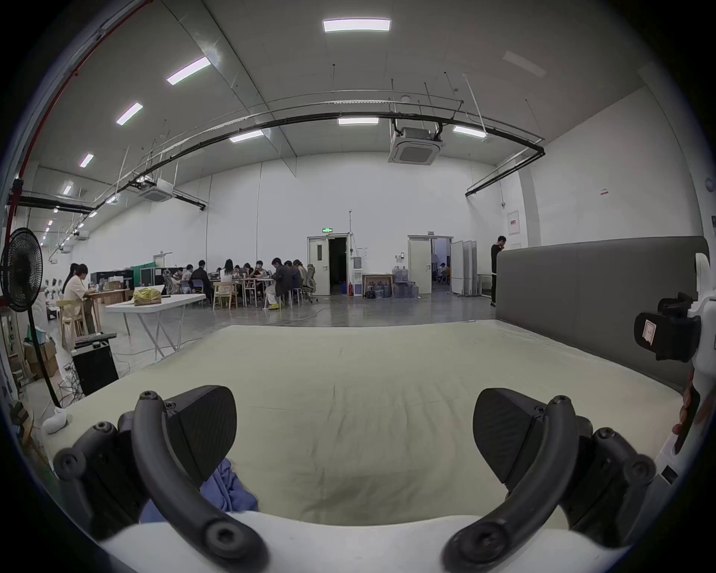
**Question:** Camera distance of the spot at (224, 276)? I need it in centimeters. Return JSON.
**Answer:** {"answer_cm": 457.2}

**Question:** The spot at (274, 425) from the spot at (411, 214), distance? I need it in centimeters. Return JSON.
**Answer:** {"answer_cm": 777.0}

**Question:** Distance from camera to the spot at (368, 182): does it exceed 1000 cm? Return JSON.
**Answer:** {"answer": false}

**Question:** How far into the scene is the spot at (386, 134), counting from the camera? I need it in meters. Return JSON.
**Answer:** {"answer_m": 5.831}

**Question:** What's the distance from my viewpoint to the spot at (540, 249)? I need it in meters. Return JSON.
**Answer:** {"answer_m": 0.900}

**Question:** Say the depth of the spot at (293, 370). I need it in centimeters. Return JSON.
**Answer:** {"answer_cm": 73.9}

